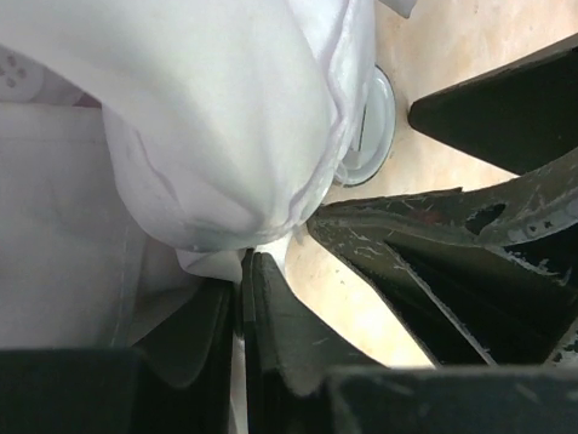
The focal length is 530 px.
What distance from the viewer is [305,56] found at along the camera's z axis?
0.090 meters

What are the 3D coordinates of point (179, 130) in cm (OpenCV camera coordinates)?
(-1.8, -1.4, 8.6)

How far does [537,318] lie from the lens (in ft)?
0.409

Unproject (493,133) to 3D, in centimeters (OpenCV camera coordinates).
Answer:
(7.0, -2.9, 18.5)

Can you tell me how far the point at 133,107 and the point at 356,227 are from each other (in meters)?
0.083

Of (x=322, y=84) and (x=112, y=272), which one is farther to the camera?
(x=112, y=272)

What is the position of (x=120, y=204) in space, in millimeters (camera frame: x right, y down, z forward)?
(-40, -3, 122)

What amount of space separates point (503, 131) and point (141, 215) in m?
0.130

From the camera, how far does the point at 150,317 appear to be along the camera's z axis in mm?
136

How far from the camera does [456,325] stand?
0.138 meters

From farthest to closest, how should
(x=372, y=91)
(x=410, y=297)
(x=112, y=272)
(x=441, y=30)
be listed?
(x=441, y=30), (x=372, y=91), (x=410, y=297), (x=112, y=272)

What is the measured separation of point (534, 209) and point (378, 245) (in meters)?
0.054

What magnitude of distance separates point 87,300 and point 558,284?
0.341 feet

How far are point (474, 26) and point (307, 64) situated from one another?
0.529 feet

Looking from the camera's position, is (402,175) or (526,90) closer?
(526,90)

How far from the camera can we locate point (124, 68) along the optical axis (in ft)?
0.252

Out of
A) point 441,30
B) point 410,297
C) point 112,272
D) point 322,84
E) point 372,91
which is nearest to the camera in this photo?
point 322,84

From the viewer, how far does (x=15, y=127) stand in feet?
0.335

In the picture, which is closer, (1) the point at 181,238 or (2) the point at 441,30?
(1) the point at 181,238

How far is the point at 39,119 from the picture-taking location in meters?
0.105

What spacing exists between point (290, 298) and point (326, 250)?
0.067m

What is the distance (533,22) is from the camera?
0.260 metres

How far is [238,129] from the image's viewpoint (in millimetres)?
89
